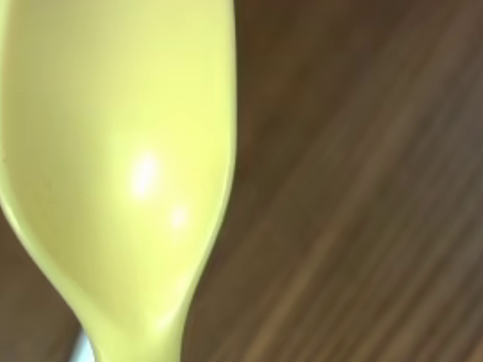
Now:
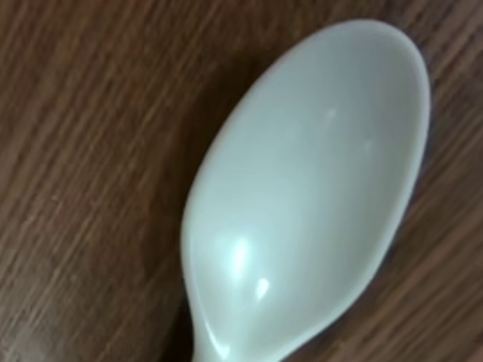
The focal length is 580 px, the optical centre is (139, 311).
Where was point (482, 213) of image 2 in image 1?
[253, 241]
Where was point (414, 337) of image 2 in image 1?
[224, 318]
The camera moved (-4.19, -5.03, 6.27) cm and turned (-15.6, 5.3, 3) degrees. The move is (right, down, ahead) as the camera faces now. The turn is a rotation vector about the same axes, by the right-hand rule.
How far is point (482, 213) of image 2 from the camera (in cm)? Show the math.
Same point in image 1: (253, 241)
Lens distortion: small
With the camera's turn undone = (253, 241) rotated by (15.6, -5.3, -3) degrees = (196, 68)
Disparity in x = 196 - 482 = -286 px
Pixels from centre = 196 - 139 = 57 px
Depth = (focal length · move right - pixels from centre · move ahead) / disparity = (580 · (-4.19) - 57 · 6.27) / (-286) = (-2430.2 - 357.39) / (-286) = -2787.59 / (-286) = 9.7 cm
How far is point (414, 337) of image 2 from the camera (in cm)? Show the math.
Same point in image 1: (224, 318)
Lens distortion: small
With the camera's turn undone = (224, 318) rotated by (15.6, -5.3, -3) degrees = (168, 154)
Disparity in x = 168 - 414 = -246 px
Pixels from centre = 168 - 139 = 29 px
Depth = (focal length · move right - pixels from centre · move ahead) / disparity = (580 · (-4.19) - 29 · 6.27) / (-246) = (-2430.2 - 181.83) / (-246) = -2612.03 / (-246) = 10.6 cm
